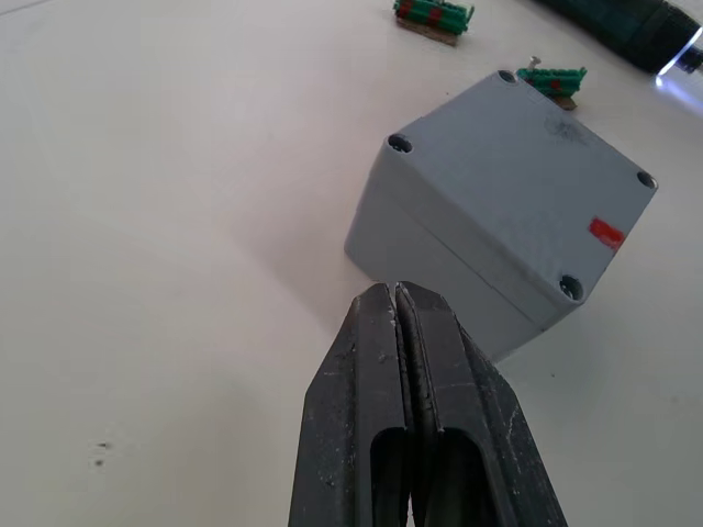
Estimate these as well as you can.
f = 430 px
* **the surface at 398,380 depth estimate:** 65 mm.
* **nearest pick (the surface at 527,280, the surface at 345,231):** The surface at 527,280.
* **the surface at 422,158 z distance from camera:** 126 mm.
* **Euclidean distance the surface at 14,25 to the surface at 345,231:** 171 mm.
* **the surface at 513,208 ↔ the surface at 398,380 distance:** 78 mm.
